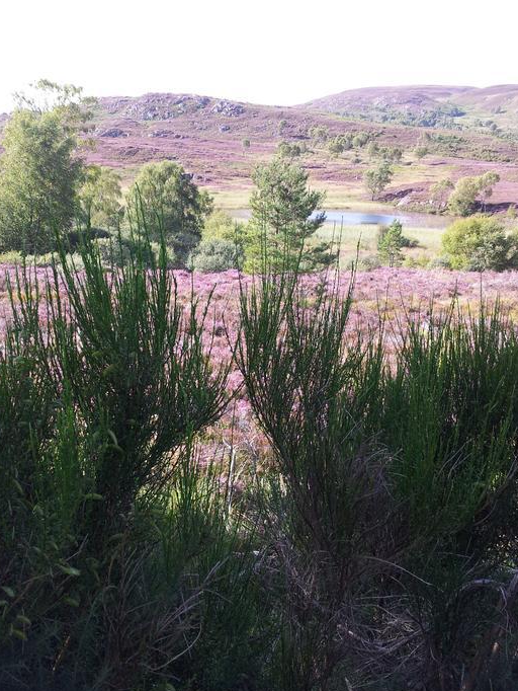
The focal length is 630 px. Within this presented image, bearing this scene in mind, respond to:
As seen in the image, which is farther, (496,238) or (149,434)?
(496,238)

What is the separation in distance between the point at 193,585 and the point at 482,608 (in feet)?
4.71

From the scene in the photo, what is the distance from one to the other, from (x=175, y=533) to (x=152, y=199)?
1.54m

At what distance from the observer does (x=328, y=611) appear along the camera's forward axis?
2748mm

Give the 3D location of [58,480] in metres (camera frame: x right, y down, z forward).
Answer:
(-0.68, 0.46, 2.13)

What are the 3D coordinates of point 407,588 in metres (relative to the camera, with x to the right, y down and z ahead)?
(0.74, 1.21, 3.15)

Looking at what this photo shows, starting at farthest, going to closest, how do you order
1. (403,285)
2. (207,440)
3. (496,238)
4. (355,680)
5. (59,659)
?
(496,238)
(403,285)
(207,440)
(355,680)
(59,659)

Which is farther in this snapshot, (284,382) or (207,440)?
(207,440)

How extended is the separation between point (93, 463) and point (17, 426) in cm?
32

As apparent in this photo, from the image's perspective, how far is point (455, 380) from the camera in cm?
359

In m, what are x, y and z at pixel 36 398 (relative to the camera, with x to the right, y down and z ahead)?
(-0.88, 0.21, 2.47)

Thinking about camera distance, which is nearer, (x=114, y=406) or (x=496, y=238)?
(x=114, y=406)

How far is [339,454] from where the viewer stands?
273 centimetres

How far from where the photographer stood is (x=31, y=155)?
32858mm

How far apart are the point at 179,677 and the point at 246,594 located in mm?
437

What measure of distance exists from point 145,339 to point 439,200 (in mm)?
78616

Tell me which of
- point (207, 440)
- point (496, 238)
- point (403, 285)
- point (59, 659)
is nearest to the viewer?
point (59, 659)

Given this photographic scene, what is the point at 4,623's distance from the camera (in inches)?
84.3

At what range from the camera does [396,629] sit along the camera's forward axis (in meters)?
3.31

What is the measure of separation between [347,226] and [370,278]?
3615cm

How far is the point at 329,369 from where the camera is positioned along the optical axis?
3296 millimetres

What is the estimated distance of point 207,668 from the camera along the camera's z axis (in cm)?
267

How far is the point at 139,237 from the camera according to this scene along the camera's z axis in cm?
275
